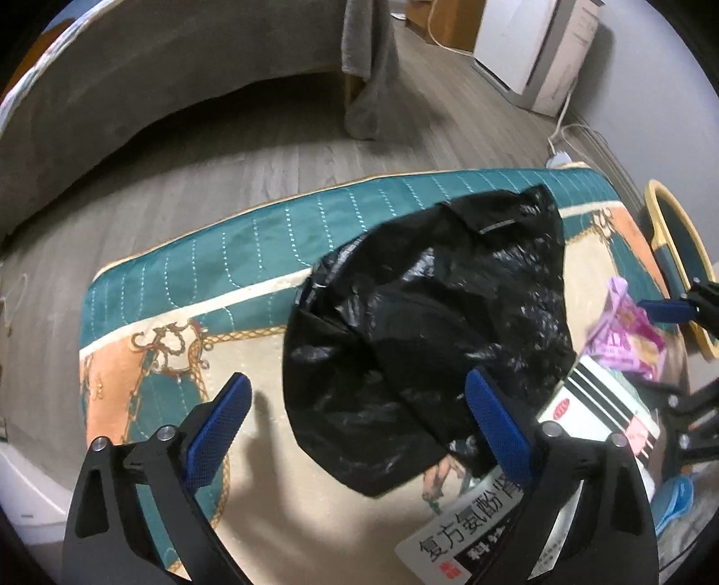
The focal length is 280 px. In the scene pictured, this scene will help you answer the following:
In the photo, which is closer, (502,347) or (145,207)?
(502,347)

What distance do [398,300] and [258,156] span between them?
536 mm

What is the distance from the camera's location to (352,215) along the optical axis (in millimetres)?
146

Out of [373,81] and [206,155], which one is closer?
[373,81]

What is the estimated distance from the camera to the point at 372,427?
0.109 metres

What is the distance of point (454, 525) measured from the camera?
0.083 metres

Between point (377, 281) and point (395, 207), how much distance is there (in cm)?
6.2

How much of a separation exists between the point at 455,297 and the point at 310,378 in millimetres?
67

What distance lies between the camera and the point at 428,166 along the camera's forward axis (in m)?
0.497

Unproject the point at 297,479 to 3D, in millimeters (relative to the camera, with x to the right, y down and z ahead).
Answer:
(-29, 84, 106)

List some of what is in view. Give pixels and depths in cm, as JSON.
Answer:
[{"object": "crumpled black plastic bag", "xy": [431, 324], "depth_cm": 10.4}]

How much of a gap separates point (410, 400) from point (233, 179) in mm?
528

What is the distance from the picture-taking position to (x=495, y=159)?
0.527 metres

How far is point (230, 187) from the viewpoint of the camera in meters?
0.461

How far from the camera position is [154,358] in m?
0.115

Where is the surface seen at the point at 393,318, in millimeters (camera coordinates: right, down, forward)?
(13, 8, 104)

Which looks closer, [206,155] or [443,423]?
[443,423]

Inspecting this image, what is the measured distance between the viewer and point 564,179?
171mm
